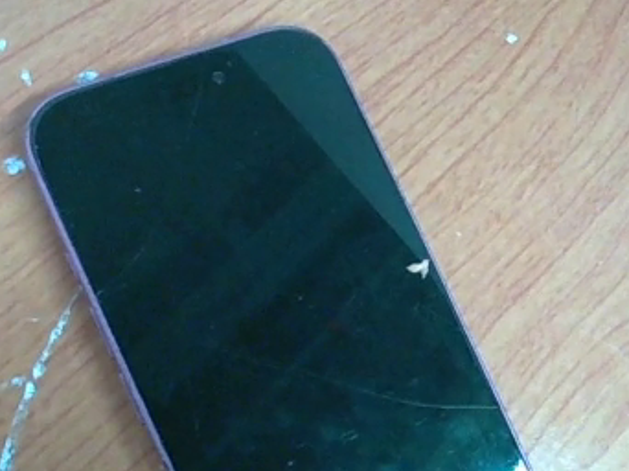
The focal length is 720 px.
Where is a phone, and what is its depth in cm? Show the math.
Position in the image: (304, 372)
Endpoints: (164, 454), (459, 317)
Apparent size = sqrt((459 - 164)^2 + (454 - 317)^2) = 325 px
Actual size: about 7.1 cm
Depth = focal length * actual size / apparent size = 720 * 7.1 / 325 = 15.7 cm
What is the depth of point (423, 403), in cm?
15.4
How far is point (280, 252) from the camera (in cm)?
15.2
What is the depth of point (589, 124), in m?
0.190
